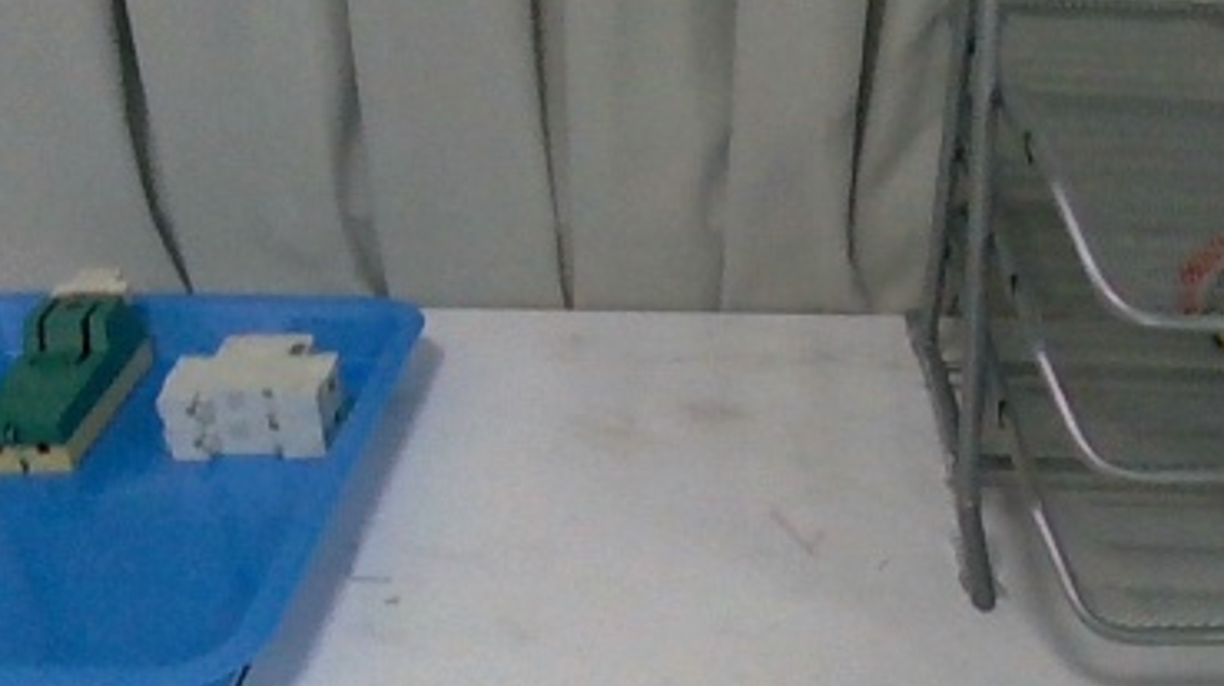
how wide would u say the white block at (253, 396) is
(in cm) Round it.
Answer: 8 centimetres
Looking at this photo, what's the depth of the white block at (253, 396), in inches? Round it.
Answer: 24 inches
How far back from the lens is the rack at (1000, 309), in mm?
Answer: 550 millimetres
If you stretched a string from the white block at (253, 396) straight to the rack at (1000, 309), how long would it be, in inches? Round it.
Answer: 13 inches
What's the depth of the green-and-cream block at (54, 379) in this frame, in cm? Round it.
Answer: 63 centimetres
